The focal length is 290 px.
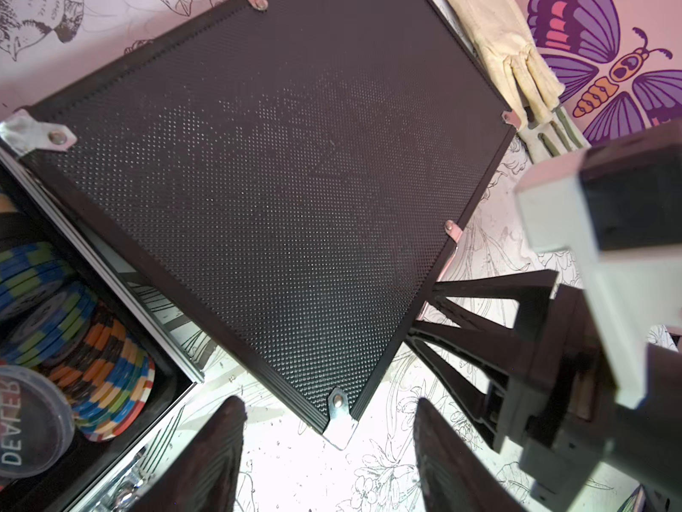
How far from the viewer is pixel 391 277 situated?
182 mm

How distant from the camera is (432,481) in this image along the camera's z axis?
82mm

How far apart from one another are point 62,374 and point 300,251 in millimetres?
119

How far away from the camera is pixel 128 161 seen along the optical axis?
0.129m

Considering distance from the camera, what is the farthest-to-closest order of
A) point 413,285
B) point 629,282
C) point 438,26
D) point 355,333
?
1. point 438,26
2. point 413,285
3. point 355,333
4. point 629,282

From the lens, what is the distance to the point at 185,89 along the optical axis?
0.484 feet

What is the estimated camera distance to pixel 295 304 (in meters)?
0.152

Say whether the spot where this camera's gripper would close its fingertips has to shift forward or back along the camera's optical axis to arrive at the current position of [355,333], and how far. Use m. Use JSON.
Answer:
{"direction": "forward", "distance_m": 0.068}

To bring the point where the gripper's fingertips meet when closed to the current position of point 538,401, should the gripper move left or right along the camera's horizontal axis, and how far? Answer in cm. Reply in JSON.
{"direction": "right", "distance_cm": 8.8}

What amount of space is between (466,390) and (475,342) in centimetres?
3.8

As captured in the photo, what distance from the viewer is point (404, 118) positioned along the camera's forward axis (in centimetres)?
21.6

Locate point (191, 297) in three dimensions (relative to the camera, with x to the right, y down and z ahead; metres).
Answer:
(-0.069, 0.018, 0.131)

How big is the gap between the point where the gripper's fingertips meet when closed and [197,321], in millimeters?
74

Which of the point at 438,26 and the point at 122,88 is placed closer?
the point at 122,88

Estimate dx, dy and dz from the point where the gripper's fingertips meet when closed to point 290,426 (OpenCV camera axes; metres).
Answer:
(-0.031, 0.059, 0.099)

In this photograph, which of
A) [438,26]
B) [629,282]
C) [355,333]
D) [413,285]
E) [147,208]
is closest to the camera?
[629,282]

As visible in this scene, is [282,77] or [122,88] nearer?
[122,88]

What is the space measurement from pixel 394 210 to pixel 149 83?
0.152 metres

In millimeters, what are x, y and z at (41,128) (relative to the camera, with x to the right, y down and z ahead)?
(-127, -51, 116)

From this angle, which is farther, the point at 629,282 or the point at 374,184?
the point at 374,184

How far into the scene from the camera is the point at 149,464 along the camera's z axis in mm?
158

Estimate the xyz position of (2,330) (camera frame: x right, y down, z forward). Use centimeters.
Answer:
(-15.5, 3.2, 12.6)

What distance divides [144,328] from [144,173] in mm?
73

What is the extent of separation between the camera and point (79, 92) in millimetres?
125

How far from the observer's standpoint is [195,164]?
0.143 metres

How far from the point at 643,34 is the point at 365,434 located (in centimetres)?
53.6

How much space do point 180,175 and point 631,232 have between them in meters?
0.182
